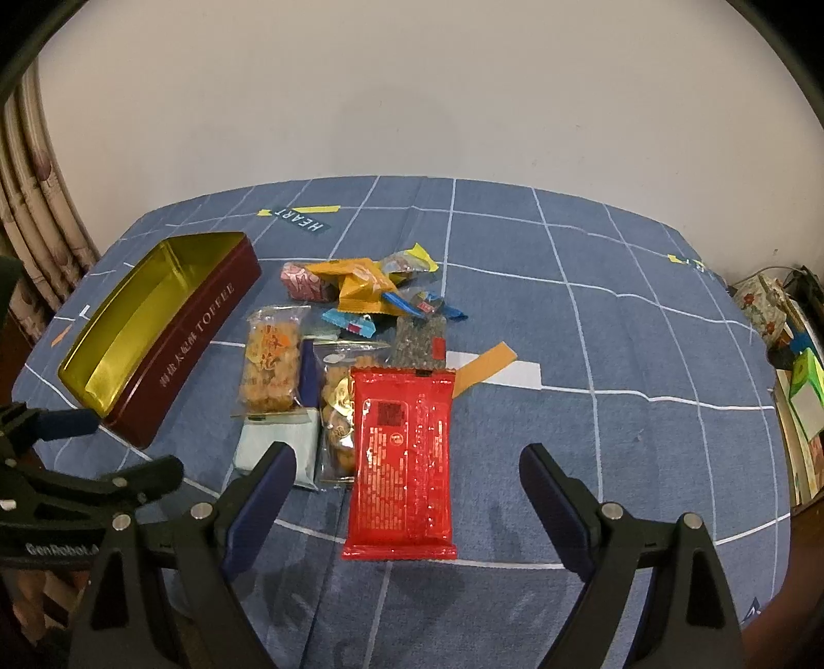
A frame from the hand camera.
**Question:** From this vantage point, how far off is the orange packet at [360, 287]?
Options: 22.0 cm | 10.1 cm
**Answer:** 22.0 cm

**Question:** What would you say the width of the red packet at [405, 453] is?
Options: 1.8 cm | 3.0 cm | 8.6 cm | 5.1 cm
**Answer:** 5.1 cm

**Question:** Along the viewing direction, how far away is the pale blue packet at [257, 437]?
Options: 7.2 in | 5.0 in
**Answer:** 7.2 in

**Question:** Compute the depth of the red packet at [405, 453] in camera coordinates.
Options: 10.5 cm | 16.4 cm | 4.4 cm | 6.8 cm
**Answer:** 16.4 cm

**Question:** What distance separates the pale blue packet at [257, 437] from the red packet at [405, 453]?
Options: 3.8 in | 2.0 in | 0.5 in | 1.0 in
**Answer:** 3.8 in

